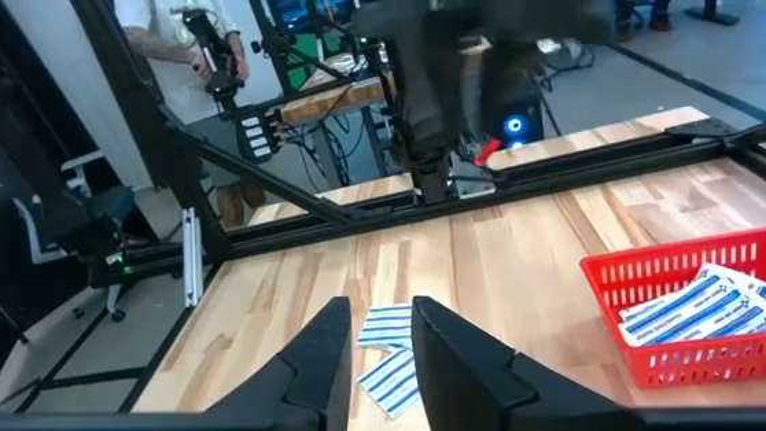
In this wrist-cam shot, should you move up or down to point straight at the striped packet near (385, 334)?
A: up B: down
B: down
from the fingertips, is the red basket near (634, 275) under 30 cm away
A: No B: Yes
A: No
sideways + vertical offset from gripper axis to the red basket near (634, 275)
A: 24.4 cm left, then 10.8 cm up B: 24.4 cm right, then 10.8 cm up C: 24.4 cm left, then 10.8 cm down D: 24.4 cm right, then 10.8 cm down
D: 24.4 cm right, then 10.8 cm down
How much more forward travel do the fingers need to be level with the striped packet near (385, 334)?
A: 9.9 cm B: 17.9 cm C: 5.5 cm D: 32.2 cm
D: 32.2 cm
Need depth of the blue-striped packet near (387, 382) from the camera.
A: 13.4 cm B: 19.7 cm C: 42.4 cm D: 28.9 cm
C: 42.4 cm
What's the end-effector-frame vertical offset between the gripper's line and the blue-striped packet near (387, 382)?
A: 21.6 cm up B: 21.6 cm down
B: 21.6 cm down
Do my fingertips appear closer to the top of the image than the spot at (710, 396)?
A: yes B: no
A: yes
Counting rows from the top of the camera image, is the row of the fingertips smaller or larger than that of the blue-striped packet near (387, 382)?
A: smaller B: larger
A: smaller
